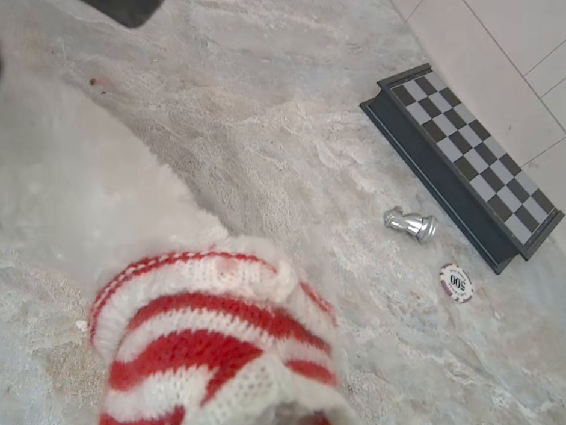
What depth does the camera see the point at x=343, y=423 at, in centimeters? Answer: Approximately 9.4 centimeters
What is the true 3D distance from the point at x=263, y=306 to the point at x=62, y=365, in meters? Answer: Approximately 0.216 meters
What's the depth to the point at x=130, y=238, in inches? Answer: Approximately 4.8 inches
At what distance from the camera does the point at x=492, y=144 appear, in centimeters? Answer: Approximately 55.5 centimeters
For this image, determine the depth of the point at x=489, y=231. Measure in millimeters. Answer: Approximately 491 millimeters
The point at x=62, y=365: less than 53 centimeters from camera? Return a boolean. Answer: True
